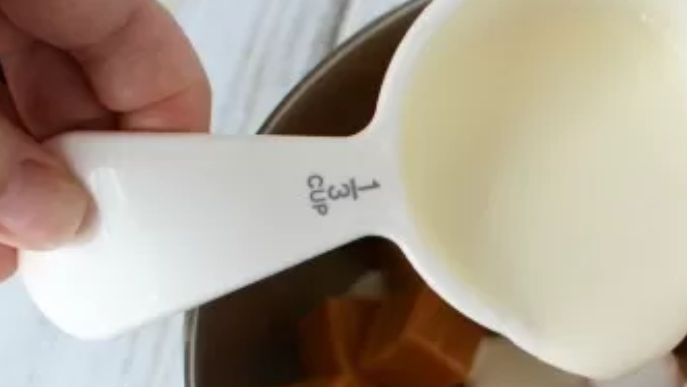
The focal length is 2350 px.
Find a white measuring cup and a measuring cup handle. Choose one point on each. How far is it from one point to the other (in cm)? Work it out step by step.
White measuring cup: pixel (363, 176), depth ≈ 40.0 cm
Measuring cup handle: pixel (203, 218), depth ≈ 38.9 cm
Gap across the image ≈ 2.6 cm
Depth gap = 40.0 − 38.9 = 1.1 cm
Straight-line distance = √(gap across the image² + depth gap²) = √(2.6² + 1.1²) = 2.8 cm
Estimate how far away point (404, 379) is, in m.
0.48
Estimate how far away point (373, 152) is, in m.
0.40
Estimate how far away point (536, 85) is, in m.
0.43
